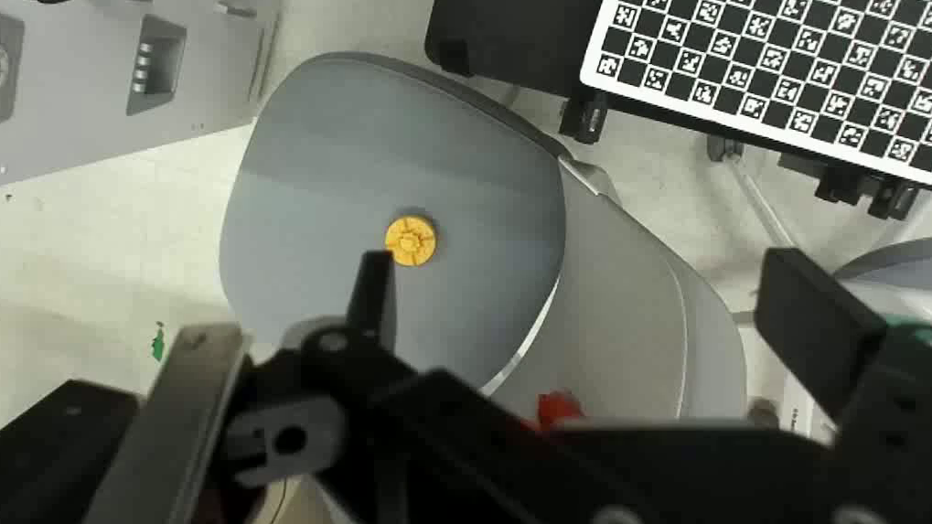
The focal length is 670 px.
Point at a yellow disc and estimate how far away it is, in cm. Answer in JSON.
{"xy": [412, 240], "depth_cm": 96.9}
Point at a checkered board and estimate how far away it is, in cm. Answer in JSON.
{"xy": [810, 21], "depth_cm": 55.7}
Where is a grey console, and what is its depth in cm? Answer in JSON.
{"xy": [60, 85], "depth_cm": 79.7}
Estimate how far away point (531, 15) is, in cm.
63.8
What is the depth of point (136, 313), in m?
1.569
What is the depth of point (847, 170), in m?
0.622
